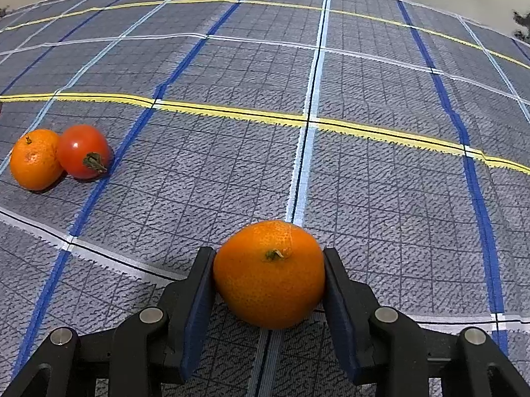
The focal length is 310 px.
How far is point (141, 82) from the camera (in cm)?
21.6
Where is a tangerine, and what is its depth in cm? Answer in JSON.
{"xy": [269, 274], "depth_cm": 9.4}
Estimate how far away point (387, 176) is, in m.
0.158
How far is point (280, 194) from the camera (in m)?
0.151
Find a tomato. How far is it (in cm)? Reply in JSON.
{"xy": [84, 151], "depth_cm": 14.0}
